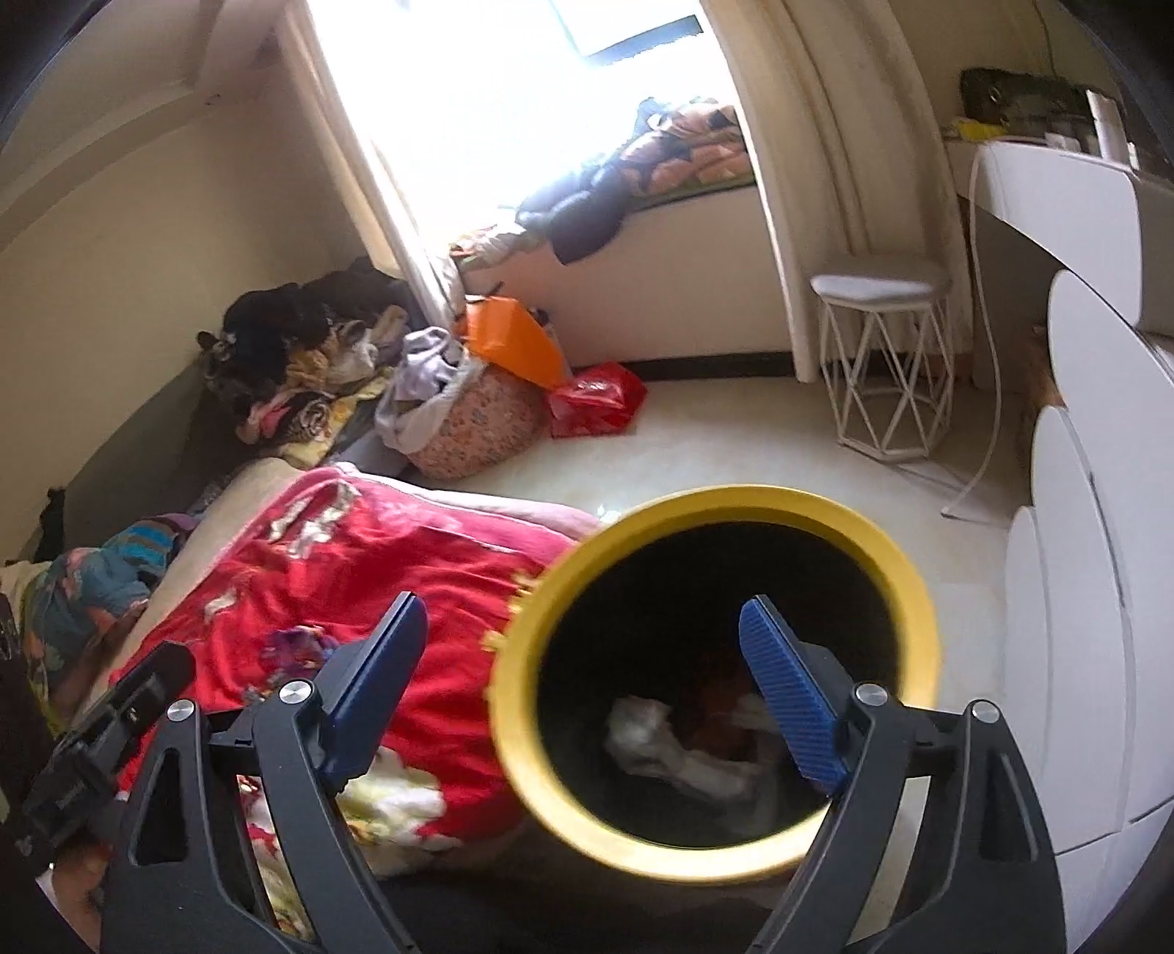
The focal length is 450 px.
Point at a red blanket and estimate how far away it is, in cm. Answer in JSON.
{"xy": [381, 557], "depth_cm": 44.6}
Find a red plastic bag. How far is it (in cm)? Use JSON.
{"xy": [596, 398], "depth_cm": 155.0}
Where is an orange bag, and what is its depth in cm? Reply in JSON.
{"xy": [513, 337], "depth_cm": 154.1}
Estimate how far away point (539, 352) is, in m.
1.61
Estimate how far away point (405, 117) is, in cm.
147.2
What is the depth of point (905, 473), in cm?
87.9
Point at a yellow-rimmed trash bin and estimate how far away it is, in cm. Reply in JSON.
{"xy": [716, 506], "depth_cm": 32.8}
